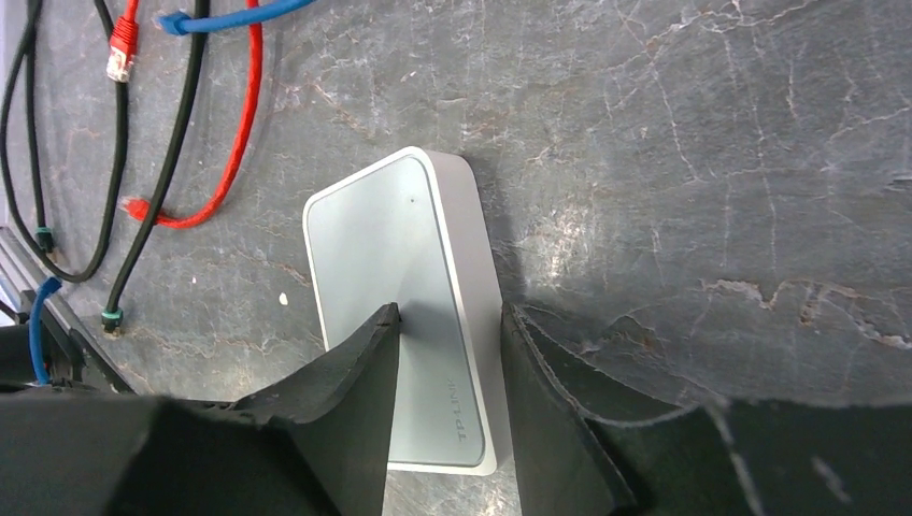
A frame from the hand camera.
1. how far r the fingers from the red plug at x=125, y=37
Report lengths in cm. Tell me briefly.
Estimated at 32.6 cm.
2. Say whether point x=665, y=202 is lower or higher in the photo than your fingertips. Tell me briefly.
In the photo, point x=665, y=202 appears higher than the fingertips.
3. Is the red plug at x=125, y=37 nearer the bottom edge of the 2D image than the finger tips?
No.
